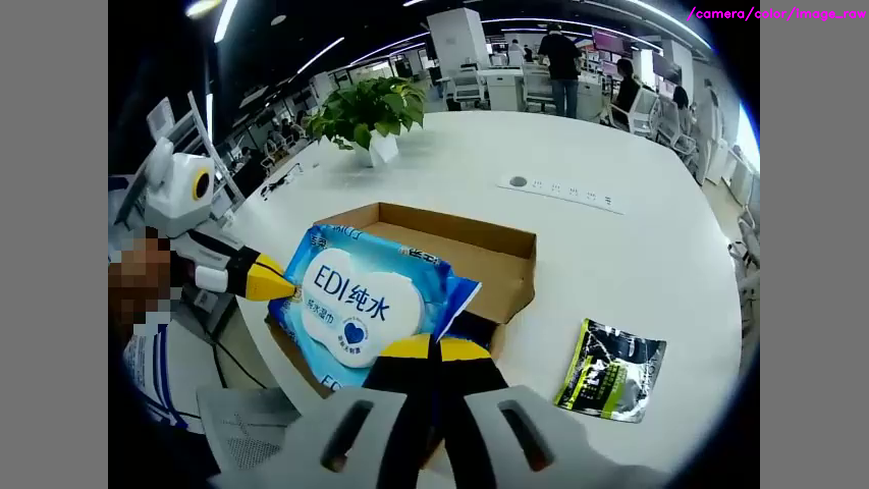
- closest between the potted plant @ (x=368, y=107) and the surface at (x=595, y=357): surface at (x=595, y=357)
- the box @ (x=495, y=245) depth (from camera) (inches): 12.4
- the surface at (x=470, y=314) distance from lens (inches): 7.5
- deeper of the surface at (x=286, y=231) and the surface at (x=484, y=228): surface at (x=286, y=231)
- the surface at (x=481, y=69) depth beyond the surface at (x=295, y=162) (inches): 101.8
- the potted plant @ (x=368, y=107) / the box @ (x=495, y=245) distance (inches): 20.0
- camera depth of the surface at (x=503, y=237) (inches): 12.0
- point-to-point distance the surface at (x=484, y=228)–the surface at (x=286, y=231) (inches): 23.1
